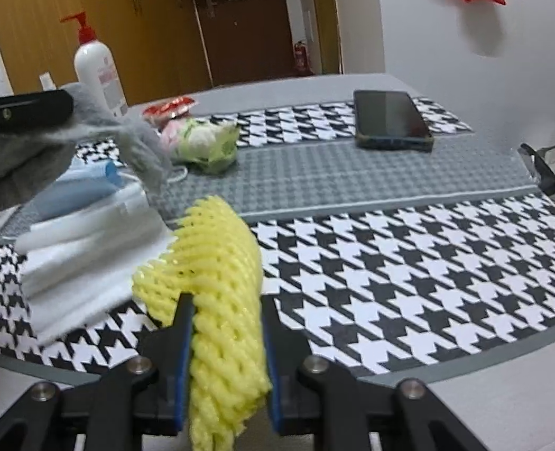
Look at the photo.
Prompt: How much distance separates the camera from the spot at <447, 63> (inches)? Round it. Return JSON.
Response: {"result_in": 45}

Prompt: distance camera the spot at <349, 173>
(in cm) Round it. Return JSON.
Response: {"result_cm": 26}

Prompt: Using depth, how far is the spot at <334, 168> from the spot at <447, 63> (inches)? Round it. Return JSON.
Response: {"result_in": 52}

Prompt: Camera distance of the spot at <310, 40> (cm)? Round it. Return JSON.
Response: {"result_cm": 302}

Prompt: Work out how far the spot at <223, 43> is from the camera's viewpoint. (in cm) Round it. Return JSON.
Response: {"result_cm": 337}

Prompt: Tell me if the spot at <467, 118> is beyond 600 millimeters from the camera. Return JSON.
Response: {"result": true}

